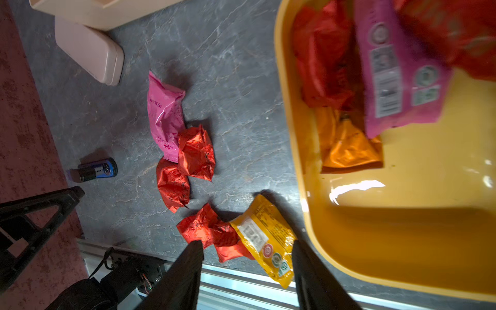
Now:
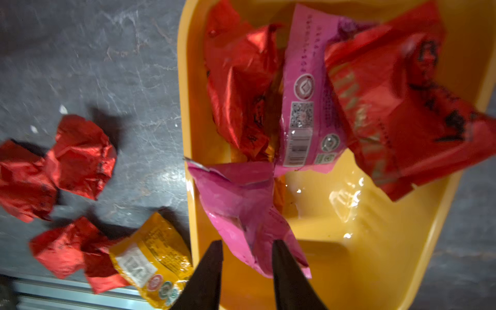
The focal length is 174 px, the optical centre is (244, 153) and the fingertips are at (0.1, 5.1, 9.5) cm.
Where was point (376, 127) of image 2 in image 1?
[480, 25]
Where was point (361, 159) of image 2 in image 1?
[475, 64]
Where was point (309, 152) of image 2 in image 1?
[403, 92]
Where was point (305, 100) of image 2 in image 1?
[383, 44]
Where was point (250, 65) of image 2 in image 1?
[327, 27]
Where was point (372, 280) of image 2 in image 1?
out of view
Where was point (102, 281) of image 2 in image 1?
[227, 251]
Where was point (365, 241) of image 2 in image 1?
out of view
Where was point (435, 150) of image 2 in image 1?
out of view
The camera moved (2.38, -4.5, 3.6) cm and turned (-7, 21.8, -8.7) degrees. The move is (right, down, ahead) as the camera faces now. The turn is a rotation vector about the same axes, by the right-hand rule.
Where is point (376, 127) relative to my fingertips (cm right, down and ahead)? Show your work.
In image 1: (480, 25)
Lens distortion: small, but non-square pixels can throw off triangulation
Estimated depth ≈ 9.7 cm
Right of the camera = (x − centre x) × depth / focal length = (376 − 244) × 9.7 / 174 = 7.4 cm
Down from the camera = (y − centre y) × depth / focal length = (127 − 153) × 9.7 / 174 = -1.4 cm
From the fingertips = (right, down, depth) − fingertips = (7.4, -1.4, 9.7) − (0.1, 5.1, 9.5) = (7.3, -6.5, 0.2) cm
Is that point where the fingertips would close? no
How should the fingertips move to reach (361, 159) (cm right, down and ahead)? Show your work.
In image 1: (475, 64)
Lens distortion: small, but non-square pixels can throw off triangulation
Estimated depth ≈ 10.8 cm
Right of the camera = (x − centre x) × depth / focal length = (361 − 244) × 10.8 / 174 = 7.3 cm
Down from the camera = (y − centre y) × depth / focal length = (159 − 153) × 10.8 / 174 = 0.4 cm
From the fingertips = (right, down, depth) − fingertips = (7.3, 0.4, 10.8) − (0.1, 5.1, 9.5) = (7.2, -4.7, 1.3) cm
Is that point where the fingertips would close? no
